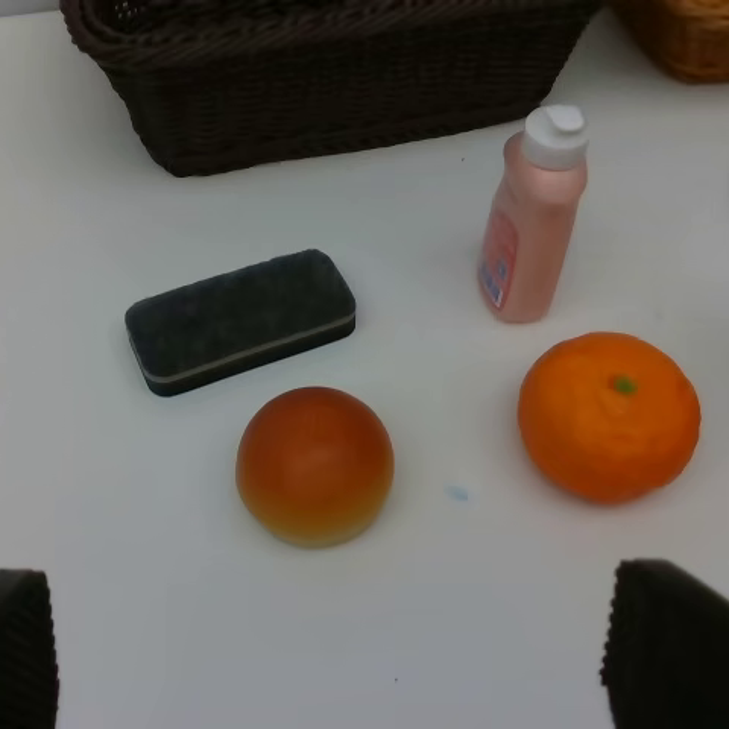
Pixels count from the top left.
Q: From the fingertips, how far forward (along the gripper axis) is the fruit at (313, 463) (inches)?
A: 7.7in
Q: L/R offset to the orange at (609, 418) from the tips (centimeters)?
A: right by 11.3cm
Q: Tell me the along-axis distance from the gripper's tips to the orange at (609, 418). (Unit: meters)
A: 0.213m
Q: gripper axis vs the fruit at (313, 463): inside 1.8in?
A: no
